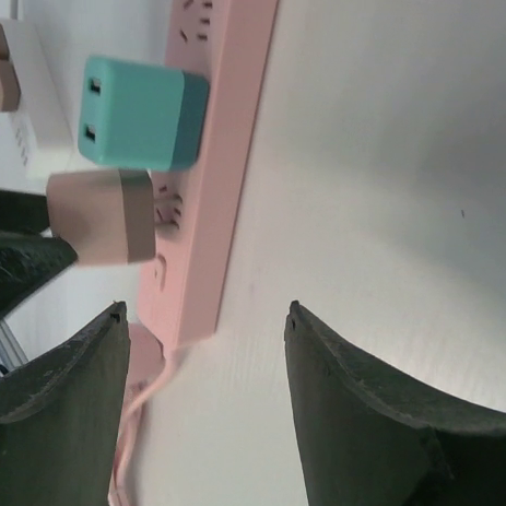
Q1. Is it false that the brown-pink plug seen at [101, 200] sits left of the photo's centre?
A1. No.

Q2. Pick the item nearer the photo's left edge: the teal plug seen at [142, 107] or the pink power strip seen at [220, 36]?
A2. The teal plug.

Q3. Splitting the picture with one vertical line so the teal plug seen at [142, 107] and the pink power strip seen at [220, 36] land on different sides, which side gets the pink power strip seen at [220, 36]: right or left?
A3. Right.

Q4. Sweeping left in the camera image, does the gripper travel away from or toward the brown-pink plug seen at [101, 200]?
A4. Toward.

